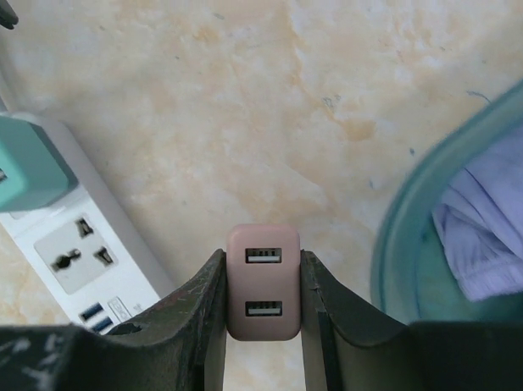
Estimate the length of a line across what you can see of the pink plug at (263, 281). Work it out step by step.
Physical span ~ 3.9 cm
Opposite edges: (263, 225), (263, 340)
Apparent span = 340 - 225 = 115 px
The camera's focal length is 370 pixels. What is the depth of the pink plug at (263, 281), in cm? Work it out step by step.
Distance from the camera = focal length * physical span / apparent span = 370 * 3.9 / 115 = 12.5 cm
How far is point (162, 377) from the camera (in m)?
0.05
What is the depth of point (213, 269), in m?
0.12
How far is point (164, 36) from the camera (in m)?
0.23
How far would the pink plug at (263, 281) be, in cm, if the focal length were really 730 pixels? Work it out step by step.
Distance from the camera = focal length * physical span / apparent span = 730 * 3.9 / 115 = 24.8 cm
